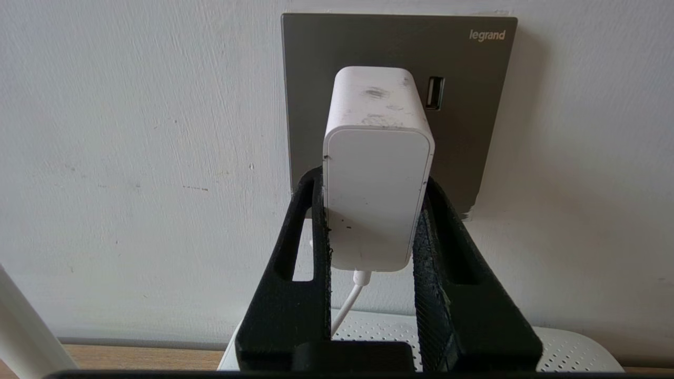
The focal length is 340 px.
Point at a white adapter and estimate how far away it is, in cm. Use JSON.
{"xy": [377, 173], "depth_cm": 10.0}
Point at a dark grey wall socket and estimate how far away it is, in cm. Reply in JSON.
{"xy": [473, 105], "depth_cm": 14.1}
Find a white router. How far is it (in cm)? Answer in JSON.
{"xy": [566, 350], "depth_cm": 18.2}
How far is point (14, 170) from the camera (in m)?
0.177
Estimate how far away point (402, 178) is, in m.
0.100
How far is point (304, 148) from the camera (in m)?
0.154
